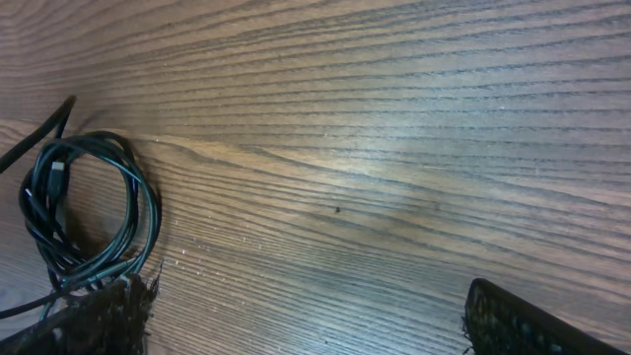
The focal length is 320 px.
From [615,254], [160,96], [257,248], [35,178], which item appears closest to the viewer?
[615,254]

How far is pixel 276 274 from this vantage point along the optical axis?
0.216m

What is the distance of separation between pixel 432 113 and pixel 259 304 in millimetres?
167

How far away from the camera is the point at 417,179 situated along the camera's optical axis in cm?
18.7

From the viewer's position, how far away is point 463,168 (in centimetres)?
17.9

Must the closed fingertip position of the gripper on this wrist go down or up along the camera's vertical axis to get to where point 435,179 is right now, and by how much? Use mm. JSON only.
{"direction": "up", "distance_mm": 32}

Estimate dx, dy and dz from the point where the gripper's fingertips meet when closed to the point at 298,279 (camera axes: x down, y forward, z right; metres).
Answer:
(0.034, 0.117, -0.009)

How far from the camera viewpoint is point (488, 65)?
17.5cm

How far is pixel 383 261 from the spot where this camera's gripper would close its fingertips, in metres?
0.109

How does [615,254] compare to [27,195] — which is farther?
[27,195]

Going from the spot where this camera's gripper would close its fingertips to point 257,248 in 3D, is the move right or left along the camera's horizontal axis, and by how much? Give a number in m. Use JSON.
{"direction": "left", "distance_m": 0.038}

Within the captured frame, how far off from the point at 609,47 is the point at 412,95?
9.5cm

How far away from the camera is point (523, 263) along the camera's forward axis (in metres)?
0.170

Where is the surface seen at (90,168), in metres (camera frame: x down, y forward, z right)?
(-0.007, 0.270, -0.189)

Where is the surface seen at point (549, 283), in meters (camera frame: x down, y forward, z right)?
(0.057, 0.167, 0.125)

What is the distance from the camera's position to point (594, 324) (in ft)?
0.528

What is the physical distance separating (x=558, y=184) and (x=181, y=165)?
23.9 centimetres

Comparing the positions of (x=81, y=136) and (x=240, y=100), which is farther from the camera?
(x=81, y=136)

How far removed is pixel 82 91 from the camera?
0.273 meters

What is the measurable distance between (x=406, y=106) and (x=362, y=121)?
0.028 m

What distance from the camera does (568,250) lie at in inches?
6.46

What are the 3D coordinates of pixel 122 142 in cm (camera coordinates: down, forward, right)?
(-2.7, 25.6, -15.3)

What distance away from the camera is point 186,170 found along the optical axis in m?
0.239

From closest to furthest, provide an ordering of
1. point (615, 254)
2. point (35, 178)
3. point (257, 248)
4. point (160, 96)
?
point (615, 254) → point (257, 248) → point (160, 96) → point (35, 178)

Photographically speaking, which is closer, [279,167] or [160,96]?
[279,167]

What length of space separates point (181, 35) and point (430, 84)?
0.183 metres

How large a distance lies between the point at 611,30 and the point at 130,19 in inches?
12.44
